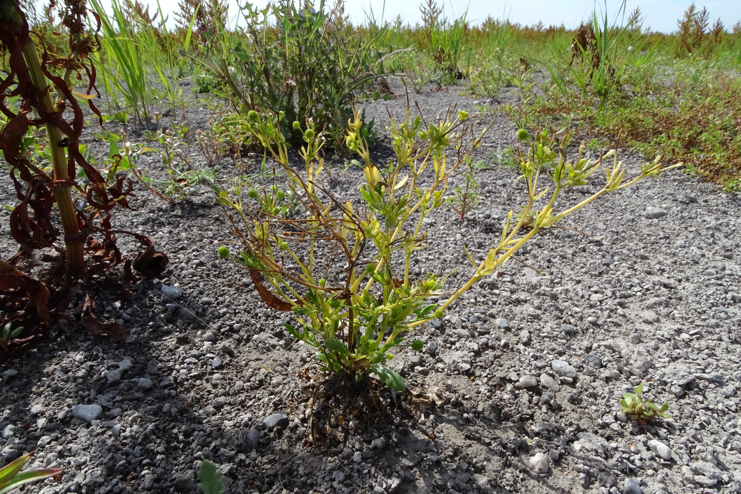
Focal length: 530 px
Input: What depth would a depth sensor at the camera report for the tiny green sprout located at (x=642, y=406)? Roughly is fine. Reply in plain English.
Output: The tiny green sprout located at (x=642, y=406) sits about 0.33 metres away.
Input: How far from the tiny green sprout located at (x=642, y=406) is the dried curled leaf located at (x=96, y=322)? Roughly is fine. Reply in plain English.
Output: I get 0.36 metres.
